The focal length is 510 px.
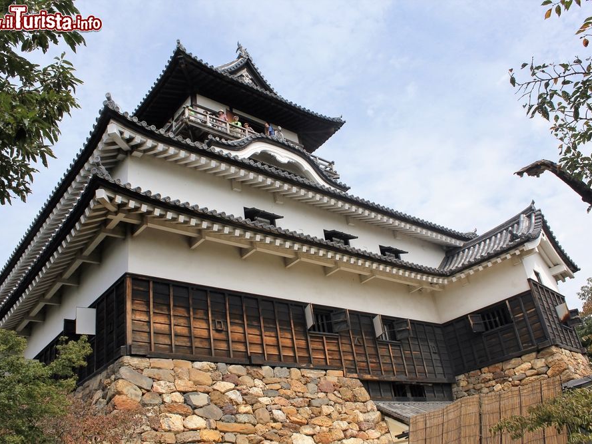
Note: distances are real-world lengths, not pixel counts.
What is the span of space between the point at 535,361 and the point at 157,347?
972 cm

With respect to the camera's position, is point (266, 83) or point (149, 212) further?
point (266, 83)

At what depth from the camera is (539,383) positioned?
5.73 metres

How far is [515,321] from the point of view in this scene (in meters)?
14.1

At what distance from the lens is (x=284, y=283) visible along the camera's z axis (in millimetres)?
12048

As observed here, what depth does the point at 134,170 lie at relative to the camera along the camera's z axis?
11.9 meters

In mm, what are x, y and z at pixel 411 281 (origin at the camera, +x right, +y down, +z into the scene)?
(3290, 1701, 14532)

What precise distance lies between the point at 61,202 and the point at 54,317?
2.80m

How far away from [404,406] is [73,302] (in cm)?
814

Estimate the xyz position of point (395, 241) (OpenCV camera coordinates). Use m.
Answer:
(3.24, 0.65, 16.69)

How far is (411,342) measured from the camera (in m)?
14.1

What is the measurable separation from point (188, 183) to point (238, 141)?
2913 millimetres

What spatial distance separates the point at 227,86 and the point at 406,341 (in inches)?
415

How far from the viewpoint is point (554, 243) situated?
16057 mm

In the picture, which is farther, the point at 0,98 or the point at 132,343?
the point at 132,343

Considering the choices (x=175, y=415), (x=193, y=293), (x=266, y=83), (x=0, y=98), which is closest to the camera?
(x=0, y=98)

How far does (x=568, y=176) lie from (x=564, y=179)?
0.16ft

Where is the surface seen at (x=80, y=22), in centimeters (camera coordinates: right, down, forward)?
(-282, -262, 673)

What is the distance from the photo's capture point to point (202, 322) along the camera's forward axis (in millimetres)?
10204

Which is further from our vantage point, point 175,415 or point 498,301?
point 498,301

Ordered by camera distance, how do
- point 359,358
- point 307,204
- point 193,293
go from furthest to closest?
point 307,204 → point 359,358 → point 193,293

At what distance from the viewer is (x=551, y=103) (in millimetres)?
5647

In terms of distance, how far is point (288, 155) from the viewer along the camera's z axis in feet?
53.8
